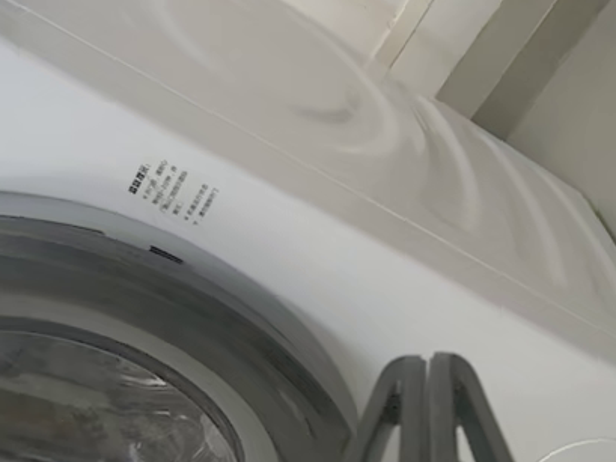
How far off is the surface at column 229, row 214 from whoever took this picture? I need it in metres.
=> The camera is 0.437 m from the surface at column 229, row 214.
how far away is the surface at column 265, row 115 from the camera in this shot
I need it in metres.
=> Depth: 0.504 m.
Report the depth value at the surface at column 101, row 226. I need it in metres.
=> About 0.431 m from the camera.
Distance of the surface at column 323, row 285 from the lens? I need it in metres.
=> Maybe 0.456 m.
